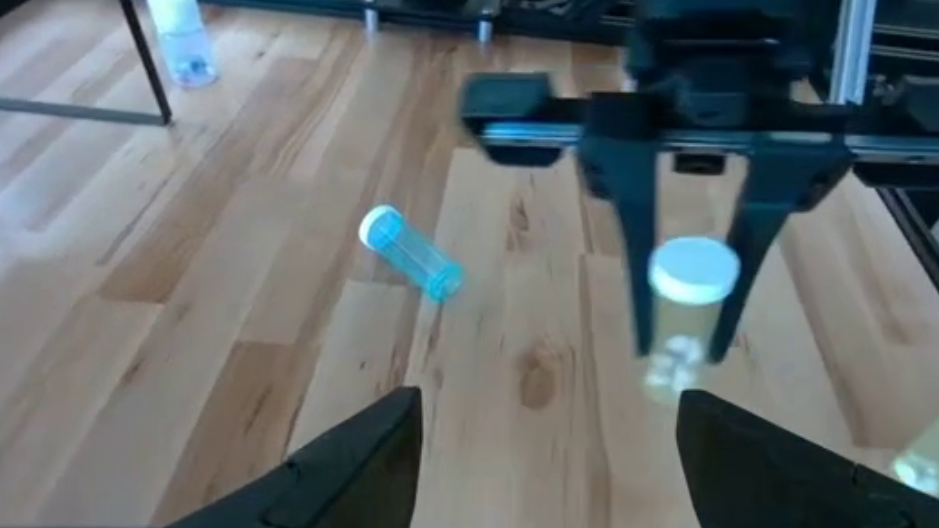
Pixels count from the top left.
**Question:** Would a 61 mm slot accommodate the blue bottle at (411, 255) widthwise? Format: JSON
**Answer:** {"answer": true}

**Question:** From the camera, how far is the blue bottle at (411, 255), in mm? Format: JSON
**Answer:** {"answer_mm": 326}

**Question:** What would a ruler say the blue bottle at (411, 255) is, lengthwise, in mm? Format: JSON
**Answer:** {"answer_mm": 68}

